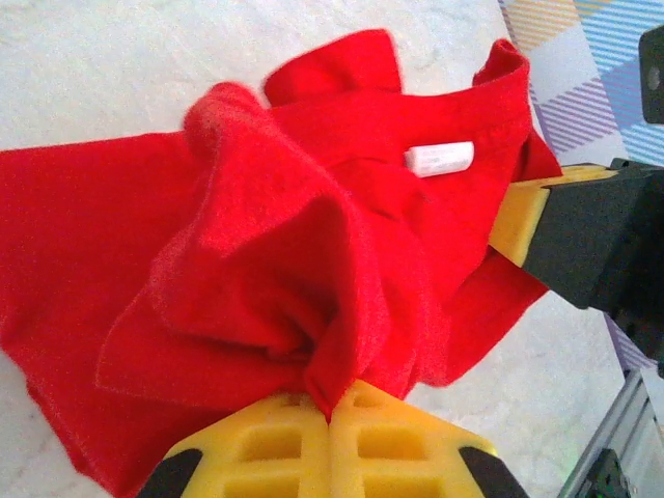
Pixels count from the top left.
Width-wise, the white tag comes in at 1 centimetre.
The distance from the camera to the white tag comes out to 14 centimetres.
